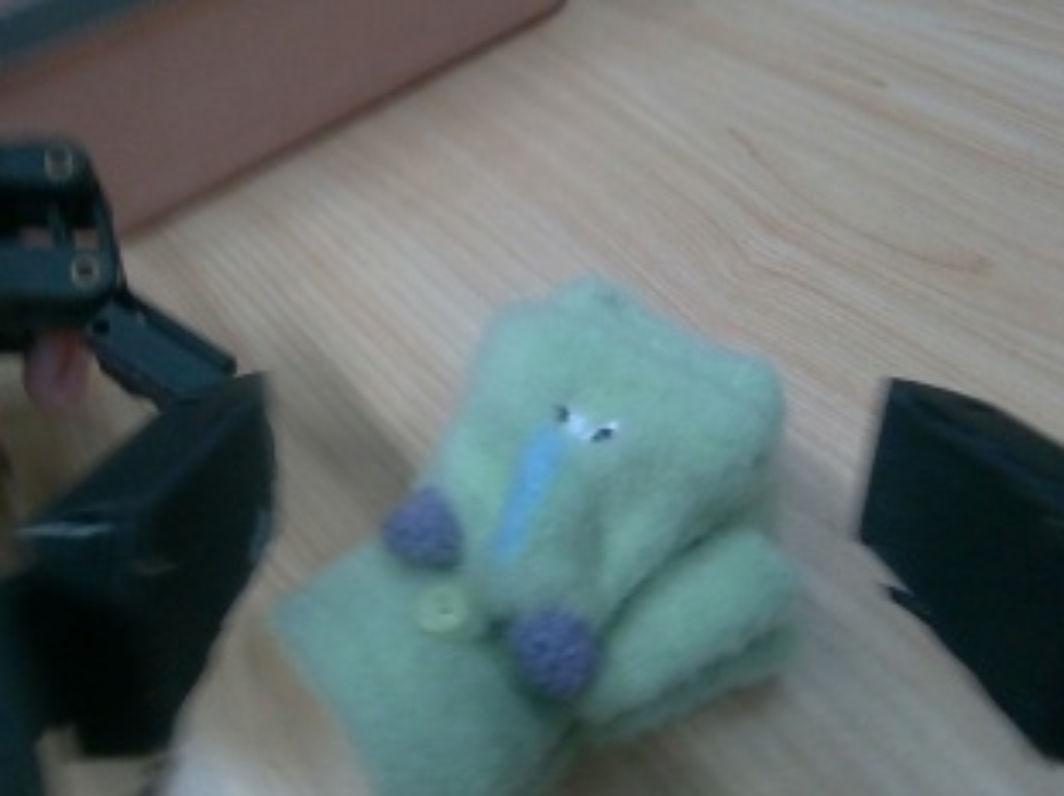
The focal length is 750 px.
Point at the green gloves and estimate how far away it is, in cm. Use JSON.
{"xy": [574, 540], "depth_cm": 13.9}
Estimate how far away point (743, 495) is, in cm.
14.8
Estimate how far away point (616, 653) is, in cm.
13.9
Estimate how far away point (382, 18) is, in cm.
27.6
